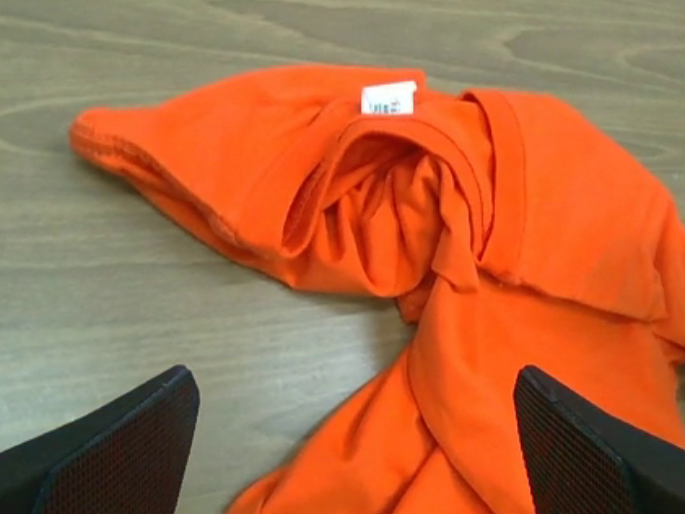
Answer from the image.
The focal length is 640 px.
Input: how far left-right is the orange shirt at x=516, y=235 relative to the hand
Answer in mm.
Output: 76 mm to the right
Input: how far sideways is the white label from the tool tip
Answer in mm.
Output: 9 mm to the right
Input: The orange shirt: still ahead of the fingertips after they advance 350 mm in the direction they face? Yes or no?
Output: no
Input: how far forward along the tool axis is the white label relative to the finger tips
Answer in mm.
Output: 195 mm
